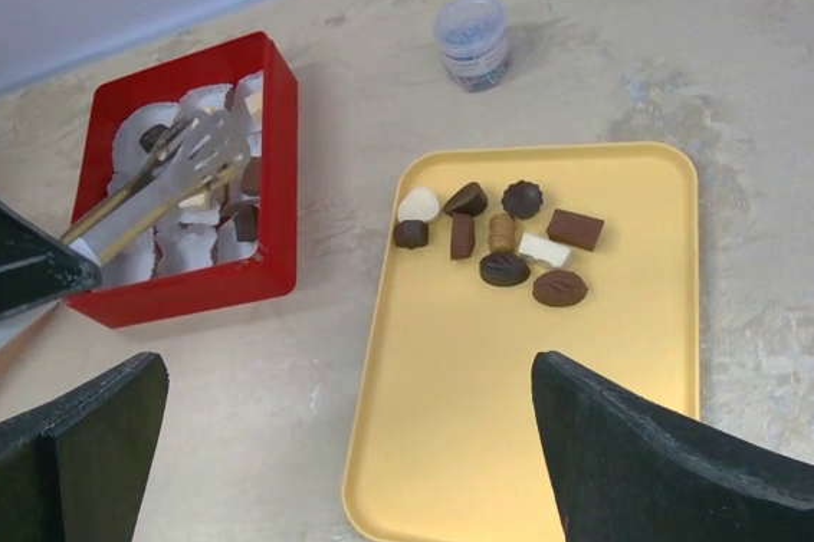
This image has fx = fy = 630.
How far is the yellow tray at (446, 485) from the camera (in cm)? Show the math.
True span ≈ 22.5 cm
Edges: (374, 316), (697, 376)
Span in pixels = √((697 - 374)² + (376 - 316)²) = 329 px
Distance from the camera = focal length × true span / span in pixels = 630 × 22.5 / 329 = 43.1 cm
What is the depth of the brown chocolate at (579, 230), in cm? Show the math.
True span ≈ 3.4 cm
Edges: (550, 222), (599, 236)
Span in pixels = √((599 - 550)² + (236 - 222)²) = 51 px
Distance from the camera = focal length × true span / span in pixels = 630 × 3.4 / 51 = 42.0 cm
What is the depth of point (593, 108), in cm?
49.6
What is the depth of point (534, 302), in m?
0.449
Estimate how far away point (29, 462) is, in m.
0.087
